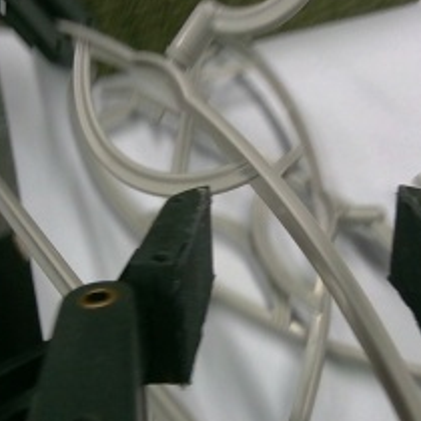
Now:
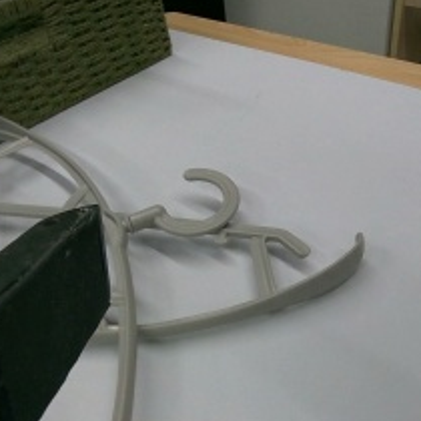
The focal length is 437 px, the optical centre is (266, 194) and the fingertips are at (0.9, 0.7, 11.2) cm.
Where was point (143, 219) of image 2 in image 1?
[361, 218]
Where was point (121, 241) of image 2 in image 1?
[330, 232]
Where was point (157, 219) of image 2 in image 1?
[374, 223]
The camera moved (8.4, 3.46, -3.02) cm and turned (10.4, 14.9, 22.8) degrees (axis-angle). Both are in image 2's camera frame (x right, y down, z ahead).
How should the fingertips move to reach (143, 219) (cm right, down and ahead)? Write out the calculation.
Match in image 1: (361, 218)
Lens distortion: small
With the camera's turn undone = (361, 218) rotated by (-10.4, -14.9, -22.8) degrees = (267, 279)
Shift in x = 267 - 143 = 124 px
Pixels from centre = 267 - 266 = 1 px
Depth = (focal length * move right - pixels from centre * move ahead) / shift = (437 * 8.4 - 1 * (-3.02)) / 124 = (3670.8 - (-3.02)) / 124 = 3673.82 / 124 = 29.6 cm
Right of the camera = (x - centre x) * depth / focal length = (143 - 266) * 29.6 / 437 = -8.3 cm
Down from the camera = (y - centre y) * depth / focal length = (219 - 194) * 29.6 / 437 = 1.7 cm
Offset = (right, down, depth) - fingertips = (-8.3, 1.7, 29.6) - (0.9, 0.7, 11.2) = (-9.2, 1.0, 18.4) cm
If I closed now, would that point be between the fingertips? no
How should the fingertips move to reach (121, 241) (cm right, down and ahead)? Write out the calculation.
Match in image 1: (330, 232)
Lens distortion: small
With the camera's turn undone = (330, 232) rotated by (-10.4, -14.9, -22.8) degrees = (245, 306)
Shift in x = 245 - 121 = 124 px
Pixels from centre = 245 - 266 = -21 px
Depth = (focal length * move right - pixels from centre * move ahead) / shift = (437 * 8.4 - (-21) * (-3.02)) / 124 = (3670.8 - 63.42) / 124 = 3607.38 / 124 = 29.1 cm
Right of the camera = (x - centre x) * depth / focal length = (121 - 266) * 29.1 / 437 = -9.7 cm
Down from the camera = (y - centre y) * depth / focal length = (241 - 194) * 29.1 / 437 = 3.1 cm
Offset = (right, down, depth) - fingertips = (-9.7, 3.1, 29.1) - (0.9, 0.7, 11.2) = (-10.6, 2.4, 17.9) cm
If I closed now, would that point be between the fingertips? no
